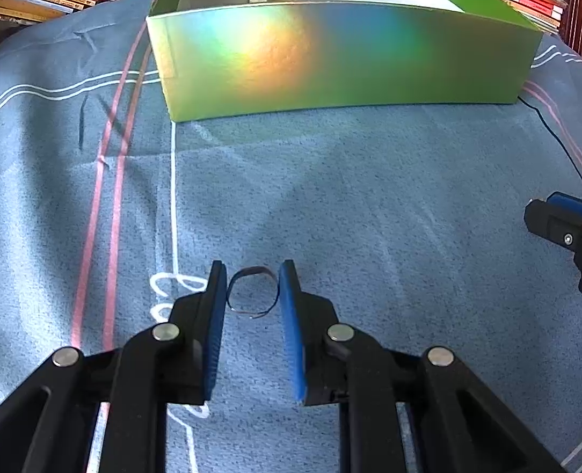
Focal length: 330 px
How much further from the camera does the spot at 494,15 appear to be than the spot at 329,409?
8.7 centimeters

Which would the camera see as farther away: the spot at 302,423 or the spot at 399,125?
The spot at 399,125

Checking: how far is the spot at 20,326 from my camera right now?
11.5 centimeters

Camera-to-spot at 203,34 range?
13.9 centimeters

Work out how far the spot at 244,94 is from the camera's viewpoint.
17.7 centimeters

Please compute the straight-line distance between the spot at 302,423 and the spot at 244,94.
17.0 centimeters

